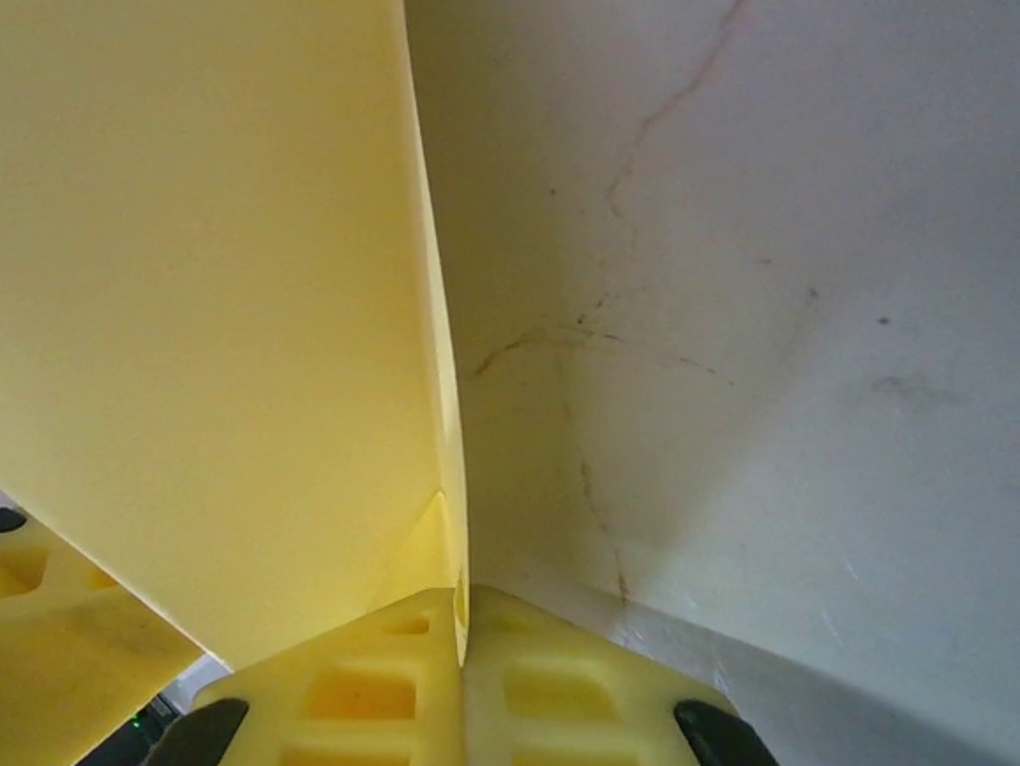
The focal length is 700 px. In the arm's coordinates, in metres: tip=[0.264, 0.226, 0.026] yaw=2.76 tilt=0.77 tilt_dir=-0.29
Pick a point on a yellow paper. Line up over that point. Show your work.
Yellow paper: pixel (170, 318)
Where the gripper would land: (532, 565)
Error right in the image ≈ -0.041 m
Error up in the image ≈ 0.037 m
Image right, in the arm's axes = (cos(yaw), sin(yaw)) = (cos(2.76), sin(2.76)) = (-0.928, 0.372)
Image up, in the arm's axes = (-sin(yaw), cos(yaw)) = (-0.372, -0.928)
Move = error right × image right + error up × image up = -0.041 × (-0.928, 0.372) + 0.037 × (-0.372, -0.928) = (0.024, -0.050) m
Target = tip + move = (0.264, 0.226) + (0.024, -0.050) = (0.288, 0.176) m
Length of the move = √(0.024² + (-0.050)²) = 0.055 m
Already lined up (within 0.02 m)? 0.055 ≥ 0.02, so no
